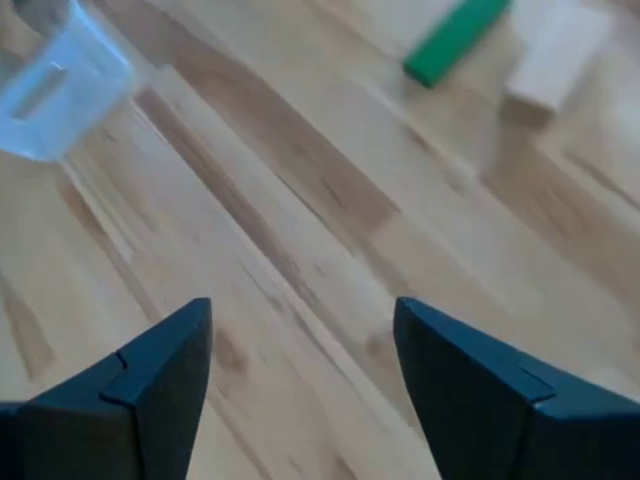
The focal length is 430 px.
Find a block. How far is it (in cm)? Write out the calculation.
Pixel: (568, 42)
Edges: (529, 48), (580, 78)
Size in pixels = sqrt((580 - 529)^2 + (78 - 48)^2) = 59 px
Real size ≈ 3.3 cm
Depth = focal length * real size / size in pixels = 430 * 3.3 / 59 = 24.1 cm
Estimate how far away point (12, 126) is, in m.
0.335
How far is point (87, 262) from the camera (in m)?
0.356
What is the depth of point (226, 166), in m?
0.332
